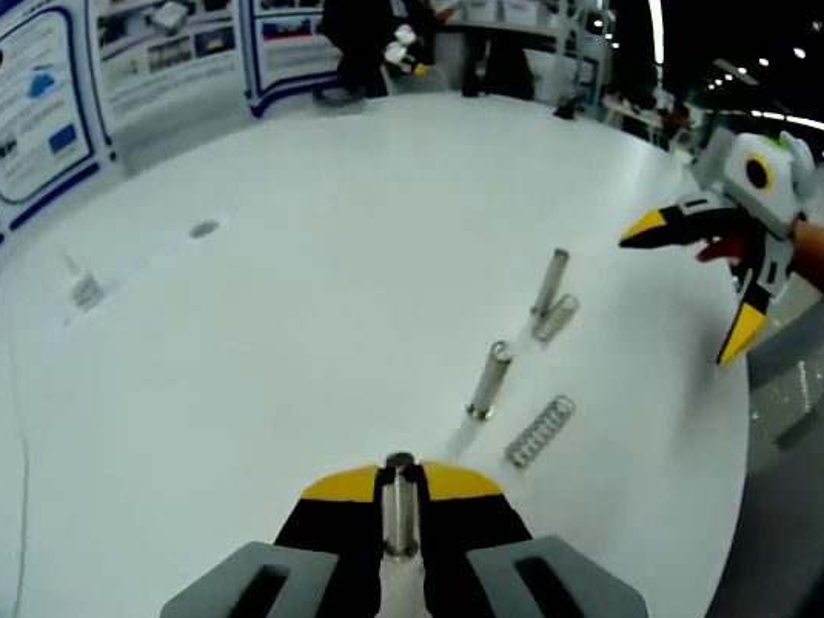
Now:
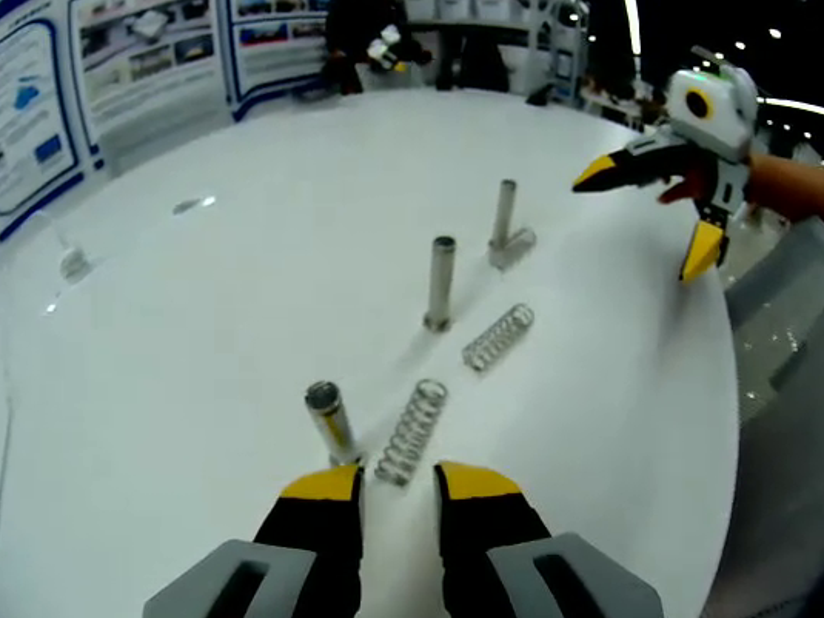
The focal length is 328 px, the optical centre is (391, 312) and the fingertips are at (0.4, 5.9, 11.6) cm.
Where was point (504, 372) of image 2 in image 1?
[543, 462]
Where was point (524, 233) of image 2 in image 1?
[566, 299]
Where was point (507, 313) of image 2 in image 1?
[549, 406]
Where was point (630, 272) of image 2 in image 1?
[666, 342]
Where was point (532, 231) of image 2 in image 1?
[574, 297]
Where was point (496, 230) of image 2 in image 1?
[540, 299]
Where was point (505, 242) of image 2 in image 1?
[548, 311]
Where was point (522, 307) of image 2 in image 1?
[564, 399]
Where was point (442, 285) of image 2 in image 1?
[491, 382]
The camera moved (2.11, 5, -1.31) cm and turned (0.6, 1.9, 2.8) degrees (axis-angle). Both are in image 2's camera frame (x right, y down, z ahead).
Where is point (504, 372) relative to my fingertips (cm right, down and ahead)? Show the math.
Match in image 1: (543, 462)
Lens distortion: too large to triangulate
Estimated depth ≈ 17.0 cm
Right of the camera ≈ 6.2 cm
Down from the camera ≈ 3.3 cm
From the fingertips = (right, down, depth) - fingertips = (6.2, 3.3, 17.0) - (0.4, 5.9, 11.6) = (5.8, -2.6, 5.4) cm
If I closed now, would that point be between the fingertips? no
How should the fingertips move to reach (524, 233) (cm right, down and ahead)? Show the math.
Match in image 1: (566, 299)
Lens distortion: significant, but it mostly cancels in the depth
Corrected for the turn = (566, 299) rotated by (-0.6, -1.9, -2.8) degrees = (551, 295)
Disparity in y = 295 - 233 = 62 px
Pixels from centre = 295 - 312 = -17 px
Depth = (focal length × move down - pixels from centre × move ahead) / disparity = (328 × 5 - (-17) × (-1.31)) / 62 = (1640 - 22.27) / 62 = 1617.73 / 62 = 26.1 cm
Right of the camera ≈ 11.4 cm
Down from the camera ≈ -6.8 cm
From the fingertips = (right, down, depth) - fingertips = (11.4, -6.8, 26.1) - (0.4, 5.9, 11.6) = (11.0, -12.7, 14.5) cm
If I closed now, would that point be between the fingertips? no
